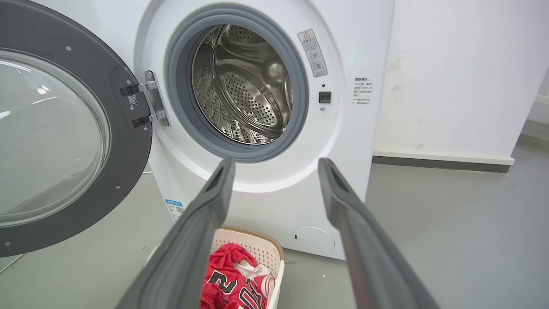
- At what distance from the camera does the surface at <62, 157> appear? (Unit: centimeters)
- 40.2 cm
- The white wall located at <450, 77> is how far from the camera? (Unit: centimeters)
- 78.8 cm
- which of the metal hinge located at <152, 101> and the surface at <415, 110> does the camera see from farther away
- The surface at <415, 110>
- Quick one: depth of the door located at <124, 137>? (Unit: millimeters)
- 477 mm
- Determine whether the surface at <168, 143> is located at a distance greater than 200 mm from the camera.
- Yes
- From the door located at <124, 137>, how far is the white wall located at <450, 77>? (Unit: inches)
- 43.2 in
